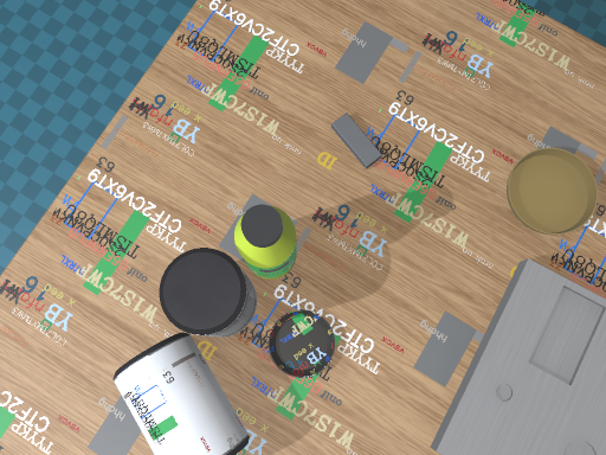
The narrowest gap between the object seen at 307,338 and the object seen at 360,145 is 14.9 centimeters.
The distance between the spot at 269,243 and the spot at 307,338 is 16.0 centimeters.
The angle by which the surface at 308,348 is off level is 0°.
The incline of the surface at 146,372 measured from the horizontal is 5°.
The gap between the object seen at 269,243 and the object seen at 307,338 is 3.4 centimeters.
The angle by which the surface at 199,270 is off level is 0°.
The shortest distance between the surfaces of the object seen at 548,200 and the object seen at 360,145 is 12.3 centimeters.
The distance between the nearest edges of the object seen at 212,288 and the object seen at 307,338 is 2.1 centimeters.
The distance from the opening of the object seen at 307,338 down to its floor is 0.8 centimeters.
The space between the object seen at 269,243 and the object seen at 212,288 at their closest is 0.7 centimeters.
